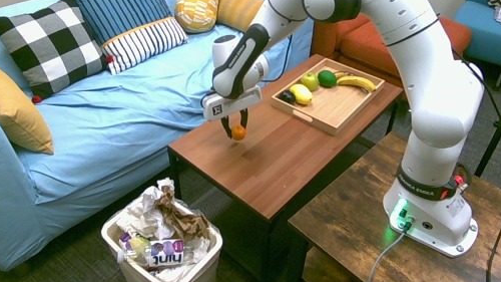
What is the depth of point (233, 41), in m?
1.140
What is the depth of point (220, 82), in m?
1.064
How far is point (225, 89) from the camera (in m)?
1.064
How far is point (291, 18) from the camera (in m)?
0.935
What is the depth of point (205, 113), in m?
1.229
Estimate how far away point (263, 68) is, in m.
1.121
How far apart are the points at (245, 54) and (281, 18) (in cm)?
12.8
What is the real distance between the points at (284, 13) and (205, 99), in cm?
41.2
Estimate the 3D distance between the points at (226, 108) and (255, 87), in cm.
11.1
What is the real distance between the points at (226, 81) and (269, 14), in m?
0.216
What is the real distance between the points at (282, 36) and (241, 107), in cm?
37.2
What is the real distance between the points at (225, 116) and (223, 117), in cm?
0.7
